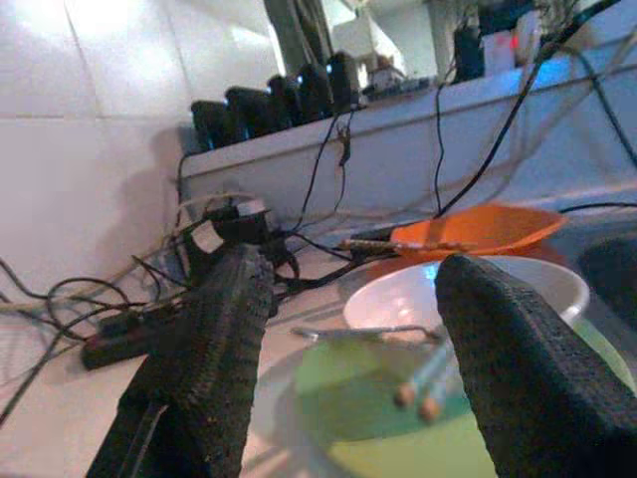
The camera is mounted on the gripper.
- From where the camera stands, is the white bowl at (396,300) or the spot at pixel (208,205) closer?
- The white bowl at (396,300)
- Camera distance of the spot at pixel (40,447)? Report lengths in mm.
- 353 millimetres
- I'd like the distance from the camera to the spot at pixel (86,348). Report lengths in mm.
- 488 millimetres
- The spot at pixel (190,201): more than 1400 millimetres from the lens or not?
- No
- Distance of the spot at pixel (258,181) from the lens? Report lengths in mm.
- 774 millimetres
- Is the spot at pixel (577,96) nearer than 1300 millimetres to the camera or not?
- Yes
